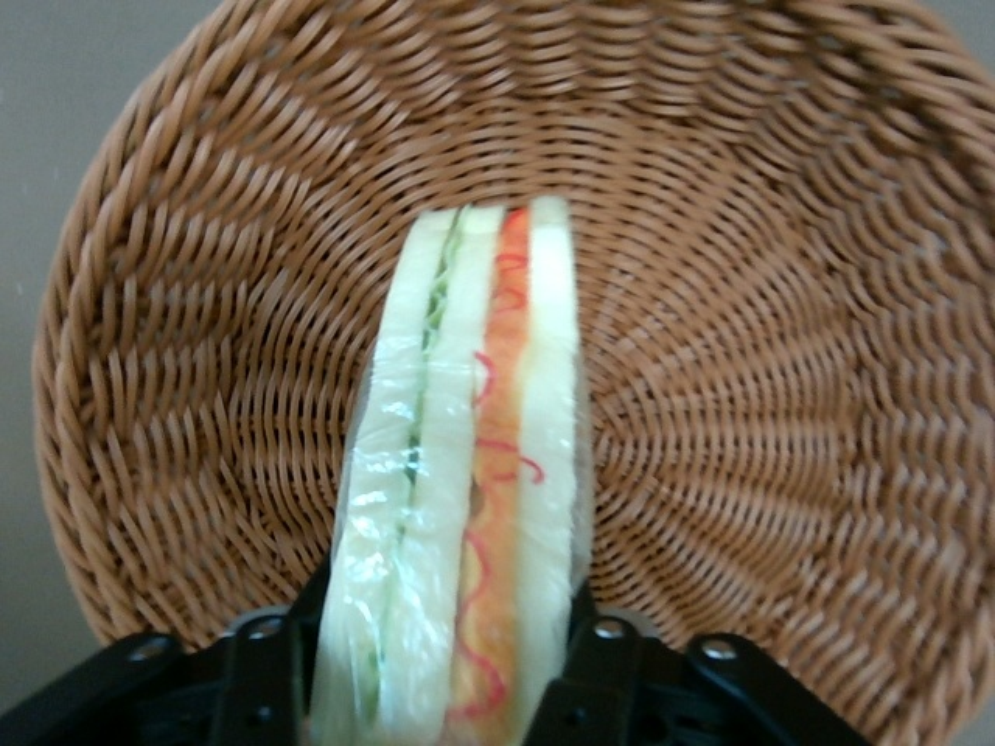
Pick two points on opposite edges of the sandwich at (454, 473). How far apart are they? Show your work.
Physical span ≈ 5.5 cm
Edges: (346, 459), (586, 492)
Apparent span = sqrt((586 - 346)^2 + (492 - 459)^2) = 242 px
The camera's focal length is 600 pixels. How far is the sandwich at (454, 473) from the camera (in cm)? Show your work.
Depth = focal length * physical span / apparent span = 600 * 5.5 / 242 = 13.6 cm
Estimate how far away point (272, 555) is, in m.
0.223
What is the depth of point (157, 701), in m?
0.101
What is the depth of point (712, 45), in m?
0.165
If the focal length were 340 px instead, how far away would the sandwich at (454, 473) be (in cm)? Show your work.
Depth = focal length * physical span / apparent span = 340 * 5.5 / 242 = 7.7 cm
